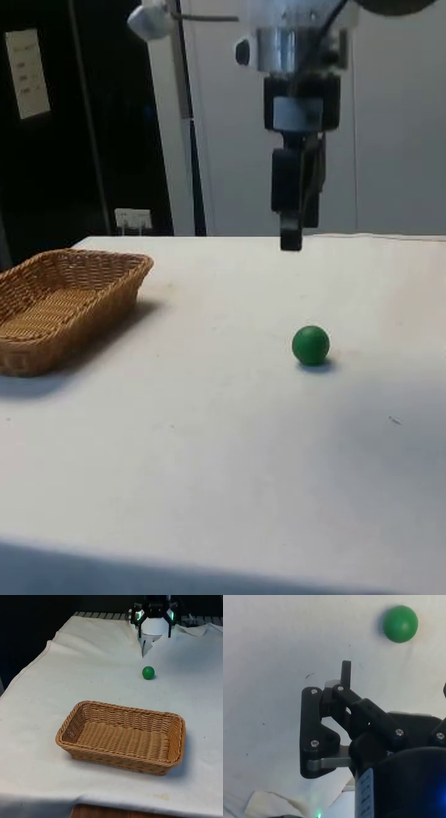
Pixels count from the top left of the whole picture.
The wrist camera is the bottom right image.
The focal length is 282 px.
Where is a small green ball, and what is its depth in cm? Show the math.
Location: (400, 623)
Edges: (385, 617), (416, 632)
Size in pixels = √((416 - 385)² + (632 - 617)²) = 34 px
Physical size ≈ 4.1 cm
Depth = focal length × physical size / size in pixels = 282 × 4.1 / 34 = 34.0 cm
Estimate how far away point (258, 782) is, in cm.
57.9
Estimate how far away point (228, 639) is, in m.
0.395
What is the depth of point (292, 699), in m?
0.454
